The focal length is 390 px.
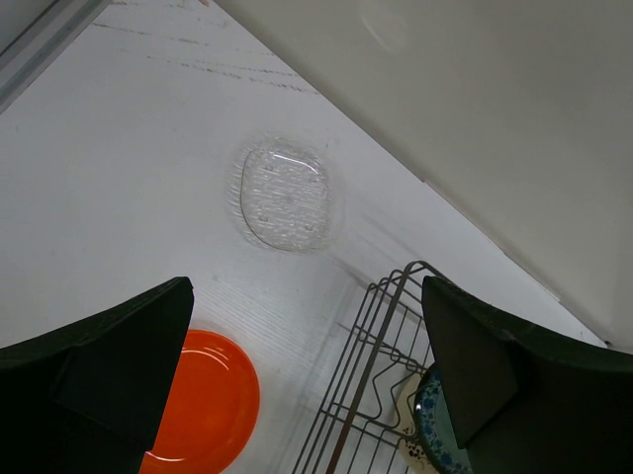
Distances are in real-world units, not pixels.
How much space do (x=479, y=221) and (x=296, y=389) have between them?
1.408 feet

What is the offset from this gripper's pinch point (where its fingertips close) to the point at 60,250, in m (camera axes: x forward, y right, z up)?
(0.211, -0.238, 0.009)

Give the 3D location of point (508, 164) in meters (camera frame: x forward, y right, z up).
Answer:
(0.532, 0.262, 0.109)

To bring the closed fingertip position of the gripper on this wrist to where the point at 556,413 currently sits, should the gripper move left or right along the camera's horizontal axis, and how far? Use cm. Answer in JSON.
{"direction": "right", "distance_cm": 4.7}

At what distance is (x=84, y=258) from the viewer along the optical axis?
370 millimetres

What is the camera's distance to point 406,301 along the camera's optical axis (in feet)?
1.877

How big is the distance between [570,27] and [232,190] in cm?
37.5

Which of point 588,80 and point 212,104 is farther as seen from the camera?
point 212,104

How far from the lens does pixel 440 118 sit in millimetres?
511

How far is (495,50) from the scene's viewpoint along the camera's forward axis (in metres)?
0.401

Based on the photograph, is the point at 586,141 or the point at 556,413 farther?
the point at 586,141

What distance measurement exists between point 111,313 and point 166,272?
0.321 metres

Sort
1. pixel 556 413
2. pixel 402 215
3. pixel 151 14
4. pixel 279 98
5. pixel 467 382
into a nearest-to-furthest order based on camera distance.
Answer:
pixel 556 413
pixel 467 382
pixel 151 14
pixel 279 98
pixel 402 215

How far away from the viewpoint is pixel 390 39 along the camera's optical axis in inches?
17.31

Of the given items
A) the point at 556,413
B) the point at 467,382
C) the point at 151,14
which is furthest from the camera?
the point at 151,14

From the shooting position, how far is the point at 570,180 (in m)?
0.511

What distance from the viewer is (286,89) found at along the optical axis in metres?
0.515

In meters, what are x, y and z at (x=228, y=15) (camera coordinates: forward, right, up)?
(0.486, -0.115, 0.289)

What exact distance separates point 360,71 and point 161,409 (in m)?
0.475

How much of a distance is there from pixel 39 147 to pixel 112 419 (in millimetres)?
369

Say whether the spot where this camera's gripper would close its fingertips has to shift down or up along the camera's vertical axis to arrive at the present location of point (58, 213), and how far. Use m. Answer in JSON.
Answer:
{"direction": "up", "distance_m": 0.044}

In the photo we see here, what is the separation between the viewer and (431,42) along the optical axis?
42.2cm

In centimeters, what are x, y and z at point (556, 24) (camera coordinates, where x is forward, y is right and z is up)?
(35.5, 22.0, 20.3)

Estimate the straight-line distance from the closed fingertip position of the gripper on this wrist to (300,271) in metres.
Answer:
0.340

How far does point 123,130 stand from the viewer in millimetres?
404

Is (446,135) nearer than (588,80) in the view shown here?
No

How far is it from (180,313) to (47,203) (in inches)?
12.10
